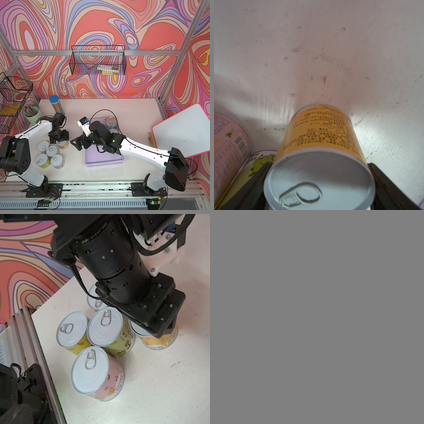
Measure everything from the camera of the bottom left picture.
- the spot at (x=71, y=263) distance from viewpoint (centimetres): 20.4
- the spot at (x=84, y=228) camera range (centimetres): 15.6
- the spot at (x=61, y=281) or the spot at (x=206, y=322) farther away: spot at (x=61, y=281)
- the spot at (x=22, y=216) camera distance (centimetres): 14.0
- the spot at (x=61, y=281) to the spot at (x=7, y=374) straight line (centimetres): 34.0
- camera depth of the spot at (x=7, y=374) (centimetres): 35.8
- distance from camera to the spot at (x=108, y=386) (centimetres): 32.4
